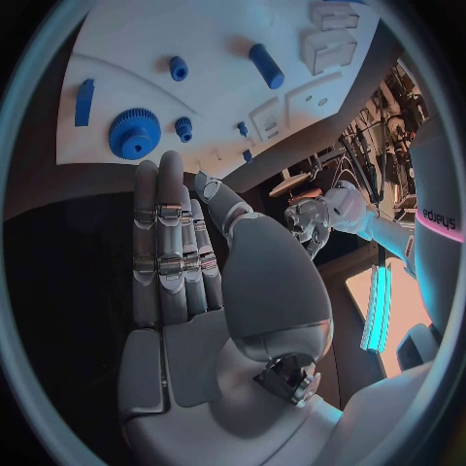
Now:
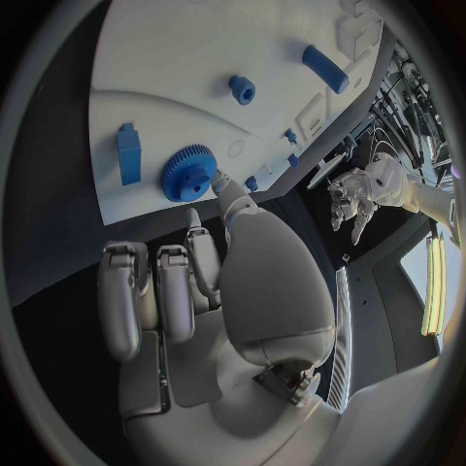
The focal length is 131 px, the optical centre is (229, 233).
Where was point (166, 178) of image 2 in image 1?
[112, 131]
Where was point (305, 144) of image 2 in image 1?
[261, 144]
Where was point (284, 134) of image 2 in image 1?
[237, 126]
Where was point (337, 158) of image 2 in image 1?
[301, 176]
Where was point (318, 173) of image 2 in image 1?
[282, 183]
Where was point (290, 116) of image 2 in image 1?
[243, 110]
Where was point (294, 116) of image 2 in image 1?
[248, 111]
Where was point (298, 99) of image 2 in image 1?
[252, 95]
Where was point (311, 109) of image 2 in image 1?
[265, 109]
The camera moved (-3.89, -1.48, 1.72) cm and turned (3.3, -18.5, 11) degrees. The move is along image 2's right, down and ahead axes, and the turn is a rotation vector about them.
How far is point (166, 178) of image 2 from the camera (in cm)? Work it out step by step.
In image 1: (112, 131)
Lens distortion: too large to triangulate
Depth ≈ 10.0 cm
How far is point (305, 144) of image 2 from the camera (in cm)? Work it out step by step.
In image 1: (261, 144)
Lens distortion: too large to triangulate
Depth ≈ 24.6 cm
